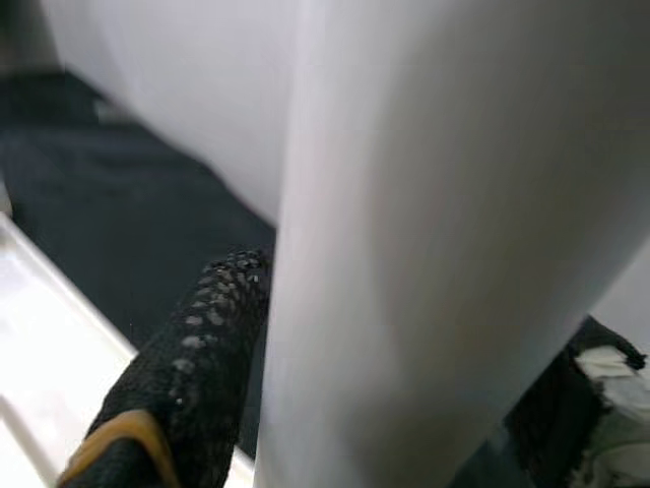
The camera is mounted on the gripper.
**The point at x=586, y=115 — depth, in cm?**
3.9 cm

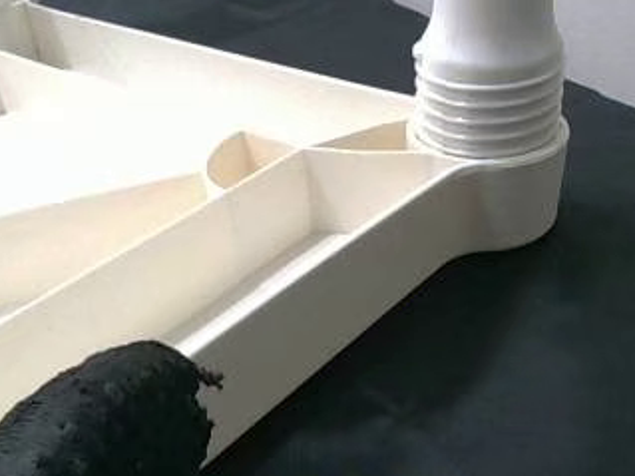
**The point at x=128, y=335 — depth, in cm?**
22.9 cm

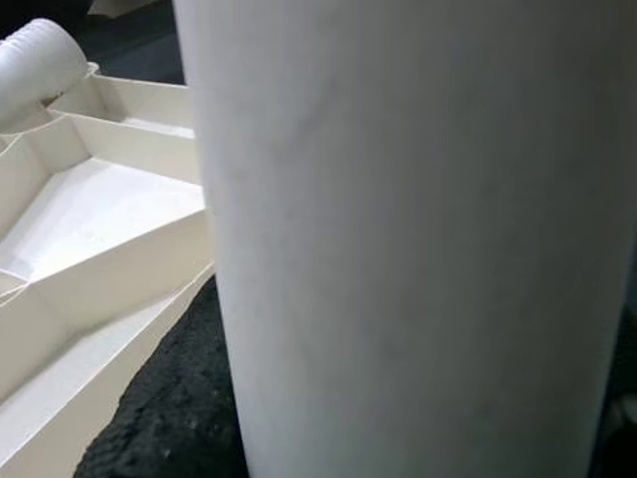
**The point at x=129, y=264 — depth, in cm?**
23.4 cm

